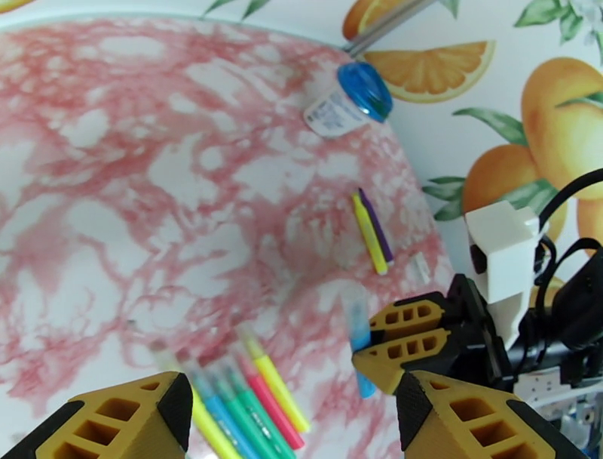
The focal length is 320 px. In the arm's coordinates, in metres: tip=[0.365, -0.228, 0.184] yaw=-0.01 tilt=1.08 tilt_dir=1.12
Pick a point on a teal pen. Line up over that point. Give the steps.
Teal pen: pixel (235, 378)
Going straight down, the gripper lands at: (155, 372)
Offset right in the picture ~ 0.067 m
Offset up in the picture ~ 0.002 m
Picture right, in the arm's axes = (cos(yaw), sin(yaw)) = (cos(-0.01), sin(-0.01)) = (1.000, -0.010)
Picture up, in the arm's axes = (-sin(yaw), cos(yaw)) = (0.010, 1.000)
Move = offset right * picture right + offset up * picture up = 0.067 * (1.000, -0.010) + 0.002 * (0.010, 1.000) = (0.067, 0.001) m
New position = tip + move = (0.365, -0.228) + (0.067, 0.001) = (0.432, -0.227) m
Distance to move = sqrt(0.067**2 + 0.001**2) = 0.067 m
Lined up to begin with (within 0.02 m)? 0.067 >= 0.02, so no
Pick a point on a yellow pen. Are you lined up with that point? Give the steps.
Yellow pen: pixel (267, 368)
Going straight down, the gripper lands at: (155, 372)
Offset right in the picture ~ 0.100 m
Offset up in the picture ~ 0.012 m
Picture right, in the arm's axes = (cos(yaw), sin(yaw)) = (cos(-0.01), sin(-0.01)) = (1.000, -0.010)
Picture up, in the arm's axes = (-sin(yaw), cos(yaw)) = (0.010, 1.000)
Move = offset right * picture right + offset up * picture up = 0.100 * (1.000, -0.010) + 0.012 * (0.010, 1.000) = (0.100, 0.011) m
New position = tip + move = (0.365, -0.228) + (0.100, 0.011) = (0.465, -0.217) m
Distance to move = sqrt(0.100**2 + 0.011**2) = 0.101 m
Lined up (within 0.02 m)? 0.101 >= 0.02, so no
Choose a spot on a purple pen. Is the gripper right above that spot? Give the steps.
Purple pen: pixel (388, 255)
Going straight down, the gripper lands at: (155, 372)
Offset right in the picture ~ 0.304 m
Offset up in the picture ~ 0.171 m
Picture right, in the arm's axes = (cos(yaw), sin(yaw)) = (cos(-0.01), sin(-0.01)) = (1.000, -0.010)
Picture up, in the arm's axes = (-sin(yaw), cos(yaw)) = (0.010, 1.000)
Move = offset right * picture right + offset up * picture up = 0.304 * (1.000, -0.010) + 0.171 * (0.010, 1.000) = (0.306, 0.168) m
New position = tip + move = (0.365, -0.228) + (0.306, 0.168) = (0.671, -0.060) m
Distance to move = sqrt(0.306**2 + 0.168**2) = 0.349 m
Lined up (within 0.02 m)? 0.349 >= 0.02, so no
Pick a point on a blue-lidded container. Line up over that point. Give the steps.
Blue-lidded container: pixel (359, 99)
Going straight down, the gripper lands at: (155, 372)
Offset right in the picture ~ 0.162 m
Offset up in the picture ~ 0.318 m
Picture right, in the arm's axes = (cos(yaw), sin(yaw)) = (cos(-0.01), sin(-0.01)) = (1.000, -0.010)
Picture up, in the arm's axes = (-sin(yaw), cos(yaw)) = (0.010, 1.000)
Move = offset right * picture right + offset up * picture up = 0.162 * (1.000, -0.010) + 0.318 * (0.010, 1.000) = (0.165, 0.316) m
New position = tip + move = (0.365, -0.228) + (0.165, 0.316) = (0.530, 0.088) m
Distance to move = sqrt(0.165**2 + 0.316**2) = 0.356 m
Lined up to begin with (within 0.02 m)? 0.356 >= 0.02, so no
